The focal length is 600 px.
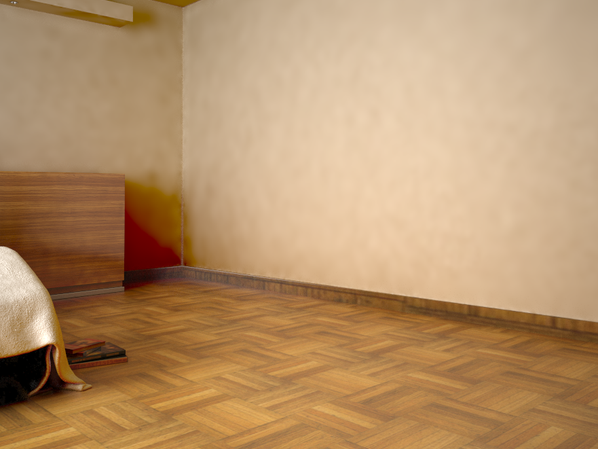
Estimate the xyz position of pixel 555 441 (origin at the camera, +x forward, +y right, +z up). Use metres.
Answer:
(1.78, 0.73, -0.61)

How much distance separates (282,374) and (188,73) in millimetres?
3645

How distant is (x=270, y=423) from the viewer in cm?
194

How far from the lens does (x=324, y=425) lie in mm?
1921

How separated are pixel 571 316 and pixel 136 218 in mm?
3549

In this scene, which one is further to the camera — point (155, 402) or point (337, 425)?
point (155, 402)

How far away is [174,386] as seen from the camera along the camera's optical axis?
2.32m

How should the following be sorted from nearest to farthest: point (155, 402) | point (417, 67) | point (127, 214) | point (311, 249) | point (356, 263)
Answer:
point (155, 402) < point (417, 67) < point (356, 263) < point (311, 249) < point (127, 214)

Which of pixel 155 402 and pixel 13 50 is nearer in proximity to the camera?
pixel 155 402

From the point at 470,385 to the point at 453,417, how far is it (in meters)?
0.35

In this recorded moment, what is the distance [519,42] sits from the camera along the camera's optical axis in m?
3.07

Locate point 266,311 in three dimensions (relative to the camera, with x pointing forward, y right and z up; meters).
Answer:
(3.79, -0.20, -0.53)

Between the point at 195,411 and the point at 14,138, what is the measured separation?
3.26 metres

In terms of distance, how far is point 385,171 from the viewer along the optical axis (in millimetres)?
3770

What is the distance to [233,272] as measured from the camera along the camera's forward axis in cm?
496

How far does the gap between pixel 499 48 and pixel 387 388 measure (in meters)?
1.94

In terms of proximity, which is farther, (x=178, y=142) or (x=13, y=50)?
(x=178, y=142)

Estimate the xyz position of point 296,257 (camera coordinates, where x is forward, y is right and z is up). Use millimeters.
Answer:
(4408, -19, -233)

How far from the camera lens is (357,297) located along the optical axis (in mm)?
3981

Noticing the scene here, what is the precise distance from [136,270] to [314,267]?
5.82ft

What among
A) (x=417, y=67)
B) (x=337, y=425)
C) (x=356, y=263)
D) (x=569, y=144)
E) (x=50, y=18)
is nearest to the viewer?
(x=337, y=425)

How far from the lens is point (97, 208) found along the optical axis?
14.7 ft

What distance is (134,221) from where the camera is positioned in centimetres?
518
